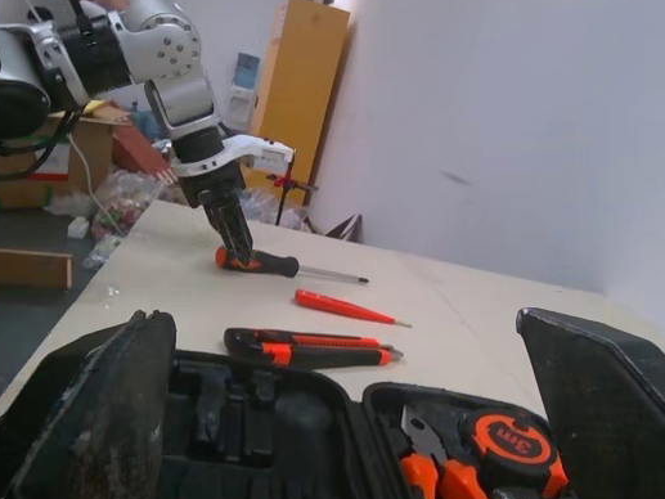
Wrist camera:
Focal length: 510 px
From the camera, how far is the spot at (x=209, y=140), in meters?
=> 0.469 m
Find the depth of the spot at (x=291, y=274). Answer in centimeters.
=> 55.1 cm
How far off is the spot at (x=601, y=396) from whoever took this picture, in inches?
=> 2.9 in
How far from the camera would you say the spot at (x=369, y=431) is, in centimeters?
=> 28.2 cm
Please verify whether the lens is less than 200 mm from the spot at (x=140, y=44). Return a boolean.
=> false
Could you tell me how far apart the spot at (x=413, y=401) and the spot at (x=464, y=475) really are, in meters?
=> 0.073 m
